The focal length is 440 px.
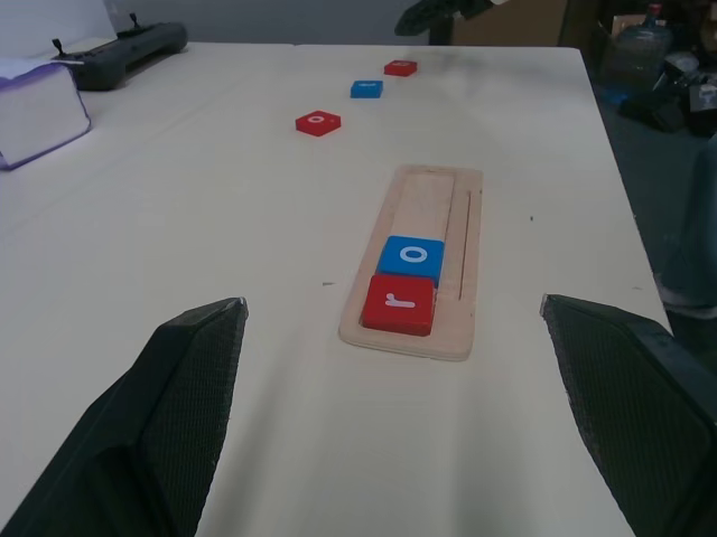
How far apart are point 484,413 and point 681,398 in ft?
0.348

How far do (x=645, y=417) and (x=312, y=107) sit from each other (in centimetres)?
39.7

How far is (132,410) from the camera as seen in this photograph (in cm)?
6.1

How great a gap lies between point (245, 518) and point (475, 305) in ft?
0.409

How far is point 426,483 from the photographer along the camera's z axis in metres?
0.143

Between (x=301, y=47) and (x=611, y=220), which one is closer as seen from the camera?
(x=611, y=220)

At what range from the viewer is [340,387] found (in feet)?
0.568

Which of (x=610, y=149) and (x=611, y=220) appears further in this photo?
(x=610, y=149)

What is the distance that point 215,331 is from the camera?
86 mm

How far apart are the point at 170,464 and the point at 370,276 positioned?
15.9cm

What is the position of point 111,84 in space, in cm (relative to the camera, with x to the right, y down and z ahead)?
(-27.3, -20.8, 48.2)

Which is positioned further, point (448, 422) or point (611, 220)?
point (611, 220)

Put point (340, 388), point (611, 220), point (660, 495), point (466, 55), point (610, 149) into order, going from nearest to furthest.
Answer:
point (660, 495) < point (340, 388) < point (611, 220) < point (610, 149) < point (466, 55)

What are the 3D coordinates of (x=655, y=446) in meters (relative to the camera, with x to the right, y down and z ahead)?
(0.045, 0.027, 0.066)

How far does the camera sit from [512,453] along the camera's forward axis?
15.0 cm

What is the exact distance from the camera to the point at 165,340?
7.4 cm

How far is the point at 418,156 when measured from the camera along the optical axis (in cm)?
32.6

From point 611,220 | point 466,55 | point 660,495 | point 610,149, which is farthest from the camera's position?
point 466,55

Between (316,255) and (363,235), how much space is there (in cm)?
3.0

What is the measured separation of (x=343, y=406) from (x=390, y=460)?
0.089 feet

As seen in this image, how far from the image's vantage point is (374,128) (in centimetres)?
37.1

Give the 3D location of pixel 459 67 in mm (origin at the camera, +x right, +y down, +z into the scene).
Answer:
(115, -230, 492)

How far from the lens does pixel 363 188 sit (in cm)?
29.1
